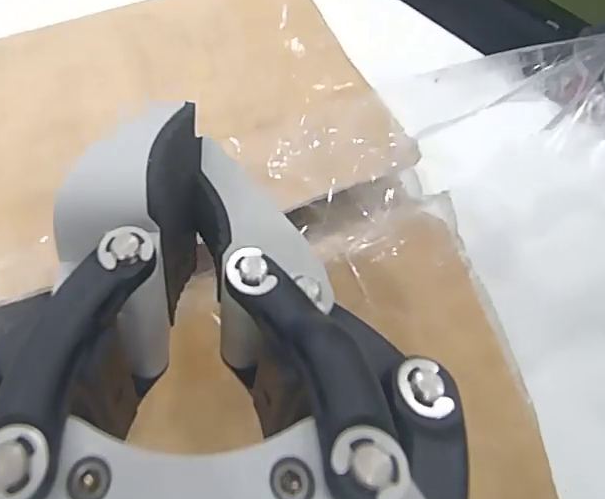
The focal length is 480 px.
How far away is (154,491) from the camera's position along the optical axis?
66mm

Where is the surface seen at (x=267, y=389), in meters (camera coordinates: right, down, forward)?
(-0.007, 0.025, 0.095)

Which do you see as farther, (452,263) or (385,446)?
(452,263)

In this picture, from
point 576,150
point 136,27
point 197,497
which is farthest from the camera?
point 576,150

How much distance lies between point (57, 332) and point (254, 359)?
0.038m

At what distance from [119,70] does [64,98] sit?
2.5 cm

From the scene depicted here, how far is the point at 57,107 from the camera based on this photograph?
16.9cm

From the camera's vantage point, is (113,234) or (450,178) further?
(450,178)

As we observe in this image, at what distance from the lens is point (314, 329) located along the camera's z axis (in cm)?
8.6

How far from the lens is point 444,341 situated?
176 mm

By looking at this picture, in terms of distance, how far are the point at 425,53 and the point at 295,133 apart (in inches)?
11.05

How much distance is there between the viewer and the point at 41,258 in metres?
0.152

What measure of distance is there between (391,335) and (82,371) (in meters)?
0.116

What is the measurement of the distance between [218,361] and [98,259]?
87mm

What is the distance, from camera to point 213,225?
0.359ft

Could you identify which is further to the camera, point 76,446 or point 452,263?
point 452,263

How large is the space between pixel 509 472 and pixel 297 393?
0.115 meters

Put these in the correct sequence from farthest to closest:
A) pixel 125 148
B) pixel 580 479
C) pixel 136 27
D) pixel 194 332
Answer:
pixel 580 479 → pixel 136 27 → pixel 194 332 → pixel 125 148

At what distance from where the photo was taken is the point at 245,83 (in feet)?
0.604

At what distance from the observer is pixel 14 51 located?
17.5 centimetres

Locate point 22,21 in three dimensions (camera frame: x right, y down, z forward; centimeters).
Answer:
(-24.2, -19.5, 35.3)

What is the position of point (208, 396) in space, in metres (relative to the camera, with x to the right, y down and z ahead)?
(-0.030, 0.046, 0.159)

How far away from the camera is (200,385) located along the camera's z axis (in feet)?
0.521
